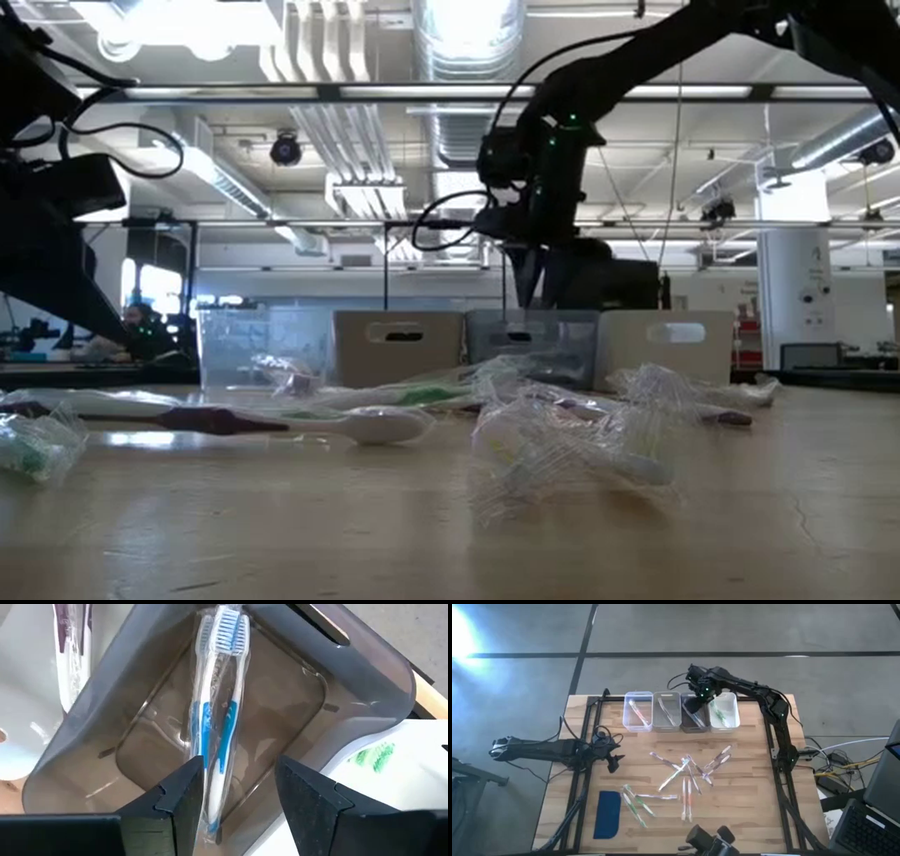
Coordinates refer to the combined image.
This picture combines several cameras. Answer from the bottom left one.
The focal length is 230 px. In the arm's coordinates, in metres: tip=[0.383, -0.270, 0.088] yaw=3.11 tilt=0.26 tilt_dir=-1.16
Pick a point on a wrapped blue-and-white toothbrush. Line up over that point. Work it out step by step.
Wrapped blue-and-white toothbrush: at (220, 723)
Spot straight below the gripper: (246, 737)
Error right in the image ~ -0.020 m
Error up in the image ~ 0.011 m
Image right, in the arm's axes = (cos(yaw), sin(yaw)) = (cos(3.11), sin(3.11)) = (-1.000, 0.032)
Image up, in the arm's axes = (-sin(yaw), cos(yaw)) = (-0.032, -1.000)
Move = error right * image right + error up * image up = -0.020 * (-1.000, 0.032) + 0.011 * (-0.032, -1.000) = (0.020, -0.012) m
Target = tip + move = (0.383, -0.270) + (0.020, -0.012) = (0.403, -0.282) m
Length of the move = sqrt(0.020**2 + (-0.012)**2) = 0.023 m
Lined up to begin with (within 0.02 m)? 0.023 >= 0.02, so no
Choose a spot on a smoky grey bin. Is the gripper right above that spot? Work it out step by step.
Smoky grey bin: at (350, 667)
Spot straight below the gripper: (246, 737)
Error right in the image ~ 0.061 m
Error up in the image ~ 0.051 m
Image right, in the arm's axes = (cos(yaw), sin(yaw)) = (cos(3.11), sin(3.11)) = (-1.000, 0.032)
Image up, in the arm's axes = (-sin(yaw), cos(yaw)) = (-0.032, -1.000)
Move = error right * image right + error up * image up = 0.061 * (-1.000, 0.032) + 0.051 * (-0.032, -1.000) = (-0.063, -0.049) m
Target = tip + move = (0.383, -0.270) + (-0.063, -0.049) = (0.320, -0.319) m
Length of the move = sqrt((-0.063)**2 + (-0.049)**2) = 0.080 m
Lined up (within 0.02 m)? 0.080 >= 0.02, so no
